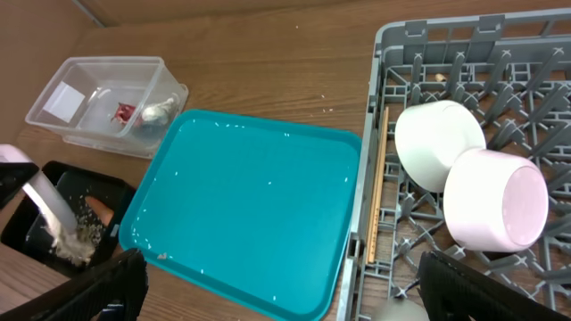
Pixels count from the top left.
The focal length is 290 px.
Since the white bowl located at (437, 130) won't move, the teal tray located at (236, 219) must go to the right in the image to meet it.
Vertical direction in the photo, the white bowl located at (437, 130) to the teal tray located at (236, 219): down.
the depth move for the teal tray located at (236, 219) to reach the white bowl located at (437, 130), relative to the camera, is closer
